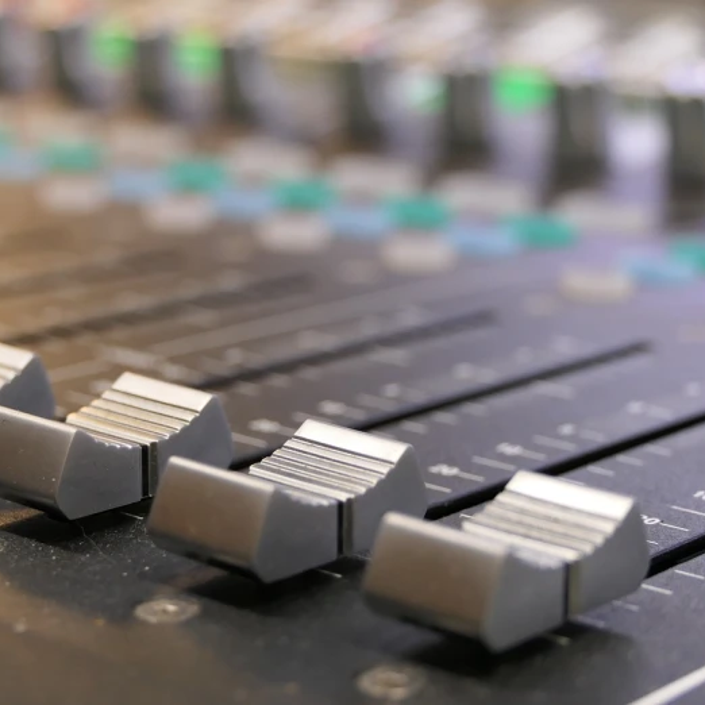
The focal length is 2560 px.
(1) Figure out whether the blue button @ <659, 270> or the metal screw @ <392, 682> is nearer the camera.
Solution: Going with the metal screw.
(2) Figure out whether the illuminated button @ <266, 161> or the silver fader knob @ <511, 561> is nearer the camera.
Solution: Going with the silver fader knob.
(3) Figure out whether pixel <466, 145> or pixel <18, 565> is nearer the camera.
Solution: Going with pixel <18, 565>.
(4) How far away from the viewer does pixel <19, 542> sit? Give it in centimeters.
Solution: I'd estimate 22.3 cm.
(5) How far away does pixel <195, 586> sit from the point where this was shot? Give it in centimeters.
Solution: 21.5 cm or so.
